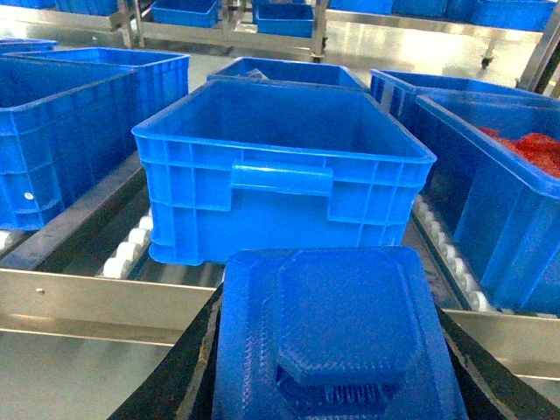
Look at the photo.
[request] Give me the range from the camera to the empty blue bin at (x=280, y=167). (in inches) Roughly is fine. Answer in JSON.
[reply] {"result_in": 14}
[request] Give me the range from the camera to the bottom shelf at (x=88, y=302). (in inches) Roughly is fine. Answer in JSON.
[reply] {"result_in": 16}
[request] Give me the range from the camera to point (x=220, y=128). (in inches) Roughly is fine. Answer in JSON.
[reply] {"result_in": 30}
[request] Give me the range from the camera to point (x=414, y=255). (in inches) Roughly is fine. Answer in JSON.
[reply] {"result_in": 3}
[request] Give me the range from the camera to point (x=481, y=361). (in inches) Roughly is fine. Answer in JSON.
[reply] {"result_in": 3}
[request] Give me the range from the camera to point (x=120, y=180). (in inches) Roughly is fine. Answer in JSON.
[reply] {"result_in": 23}
